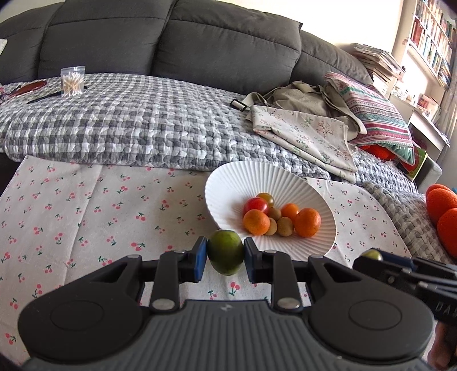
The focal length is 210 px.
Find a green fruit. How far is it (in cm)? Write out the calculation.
Location: (225, 248)
Opposite edges: (225, 229), (225, 275)
Apparent size = 275 - 229 = 46 px
True size ≈ 3.1 cm
Depth = focal length * true size / apparent size = 210 * 3.1 / 46 = 14.2 cm
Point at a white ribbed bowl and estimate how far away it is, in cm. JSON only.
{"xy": [228, 177], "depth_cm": 35.0}
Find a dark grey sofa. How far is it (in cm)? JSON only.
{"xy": [171, 37], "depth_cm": 67.1}
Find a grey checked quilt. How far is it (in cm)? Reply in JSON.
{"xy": [128, 125], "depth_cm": 35.5}
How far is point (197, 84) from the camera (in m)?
0.731
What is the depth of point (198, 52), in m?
0.695
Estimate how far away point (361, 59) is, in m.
0.931
